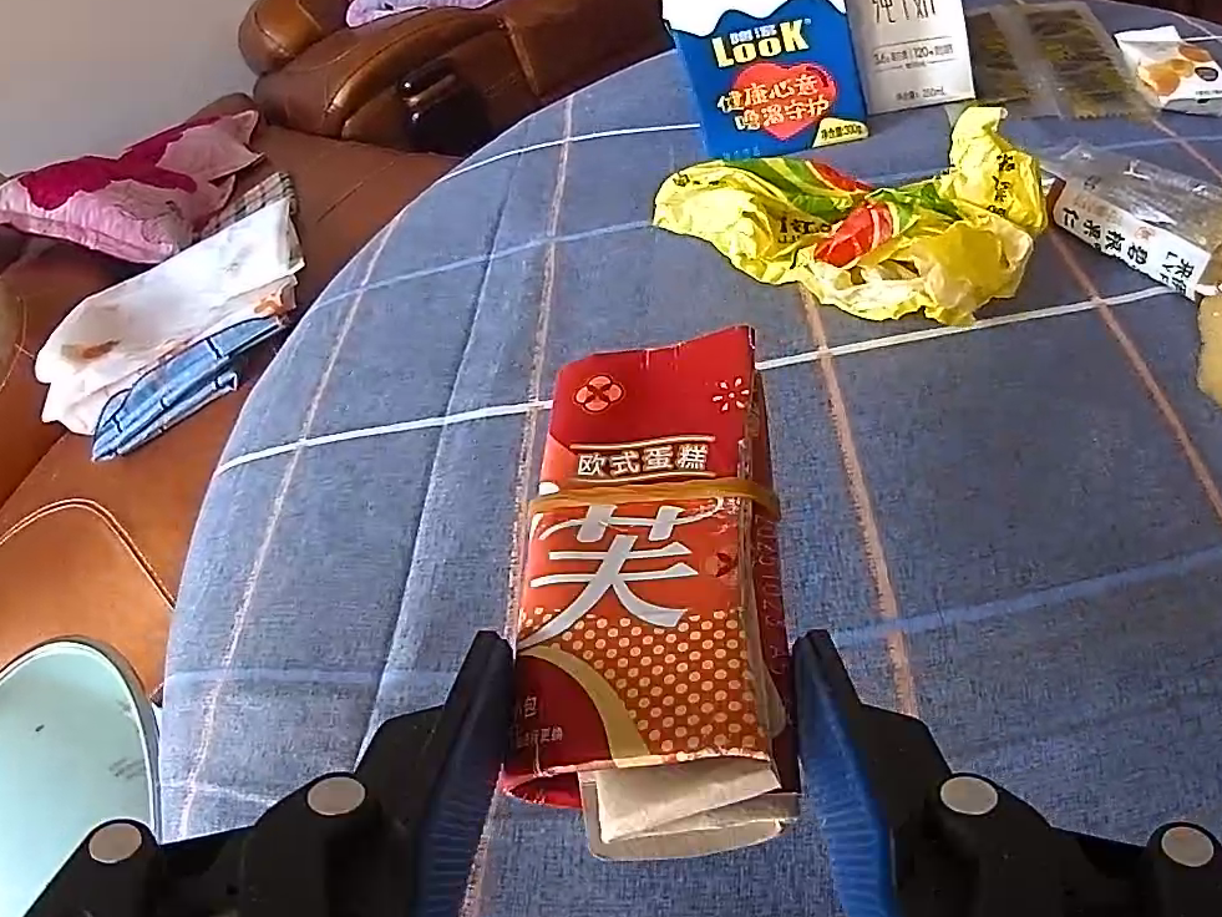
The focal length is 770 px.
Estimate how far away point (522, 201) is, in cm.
33.4
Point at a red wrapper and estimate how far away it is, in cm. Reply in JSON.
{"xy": [650, 623], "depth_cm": 11.5}
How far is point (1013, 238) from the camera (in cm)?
19.4
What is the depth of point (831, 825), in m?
0.087
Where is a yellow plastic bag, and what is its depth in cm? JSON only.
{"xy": [934, 247], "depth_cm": 18.8}
